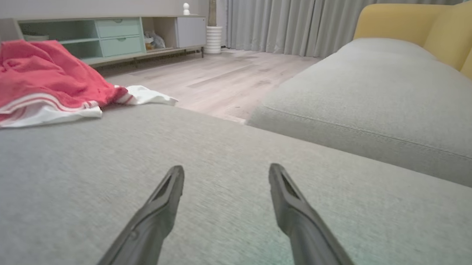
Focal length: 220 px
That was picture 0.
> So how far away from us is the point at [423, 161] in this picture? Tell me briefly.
Roughly 34.1 centimetres.
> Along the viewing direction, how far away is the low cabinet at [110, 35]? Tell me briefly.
It's 186.5 centimetres away.
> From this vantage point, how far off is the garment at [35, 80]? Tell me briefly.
Approximately 26.9 centimetres.
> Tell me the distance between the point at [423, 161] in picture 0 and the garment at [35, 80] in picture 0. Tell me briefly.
I get 57.2 centimetres.
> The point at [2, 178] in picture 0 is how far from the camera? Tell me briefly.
Somewhere near 15.7 centimetres.
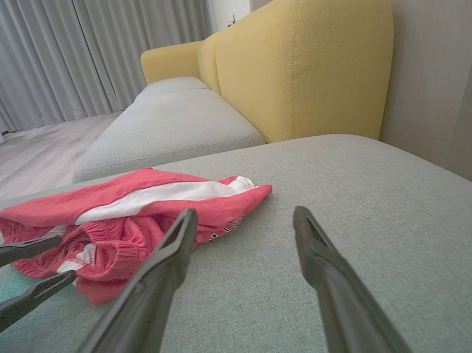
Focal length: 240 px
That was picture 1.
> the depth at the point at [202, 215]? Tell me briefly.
It's 22.7 centimetres away.
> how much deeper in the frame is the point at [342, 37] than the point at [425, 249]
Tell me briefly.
It's 36.0 centimetres farther away.
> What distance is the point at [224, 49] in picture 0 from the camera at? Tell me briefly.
The depth is 371.9 centimetres.
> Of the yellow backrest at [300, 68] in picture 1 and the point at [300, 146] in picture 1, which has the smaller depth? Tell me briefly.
That would be the point at [300, 146] in picture 1.
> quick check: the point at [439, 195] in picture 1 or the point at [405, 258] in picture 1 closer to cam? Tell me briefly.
The point at [405, 258] in picture 1 sits closer.
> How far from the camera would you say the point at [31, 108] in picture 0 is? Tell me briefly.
25.3 centimetres or so.
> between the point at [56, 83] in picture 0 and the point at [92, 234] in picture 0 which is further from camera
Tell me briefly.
The point at [56, 83] in picture 0, I'd say.
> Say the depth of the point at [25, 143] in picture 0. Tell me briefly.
20.6 centimetres, roughly.
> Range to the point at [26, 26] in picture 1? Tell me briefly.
That's 290.0 centimetres.
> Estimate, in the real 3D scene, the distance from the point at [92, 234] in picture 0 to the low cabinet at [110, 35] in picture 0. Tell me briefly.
It comes to 220.8 centimetres.
